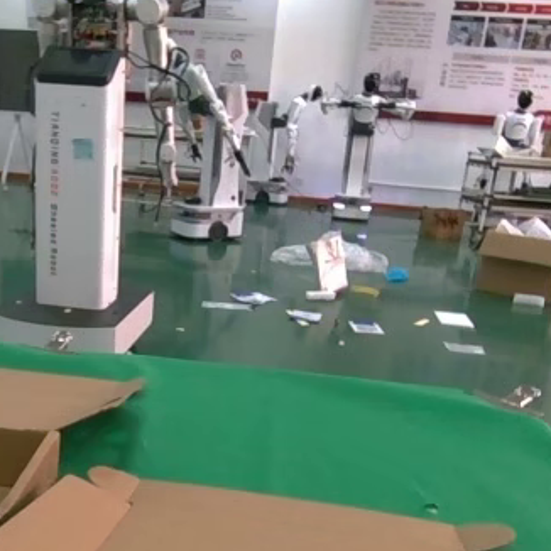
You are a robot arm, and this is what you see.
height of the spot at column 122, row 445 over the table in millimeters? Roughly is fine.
0 mm
